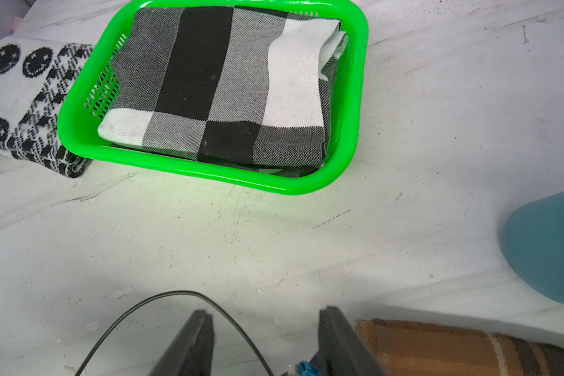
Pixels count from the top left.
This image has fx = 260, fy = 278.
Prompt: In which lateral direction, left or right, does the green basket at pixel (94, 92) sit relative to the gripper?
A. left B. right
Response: A.

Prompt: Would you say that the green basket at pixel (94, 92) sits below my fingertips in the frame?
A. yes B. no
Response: B.

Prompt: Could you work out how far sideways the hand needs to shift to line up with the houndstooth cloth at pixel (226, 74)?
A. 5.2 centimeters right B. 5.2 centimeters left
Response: B.

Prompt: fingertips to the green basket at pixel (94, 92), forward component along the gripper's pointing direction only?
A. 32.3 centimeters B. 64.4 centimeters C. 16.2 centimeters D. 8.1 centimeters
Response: A.

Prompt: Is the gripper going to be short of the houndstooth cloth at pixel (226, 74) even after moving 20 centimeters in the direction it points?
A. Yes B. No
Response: A.

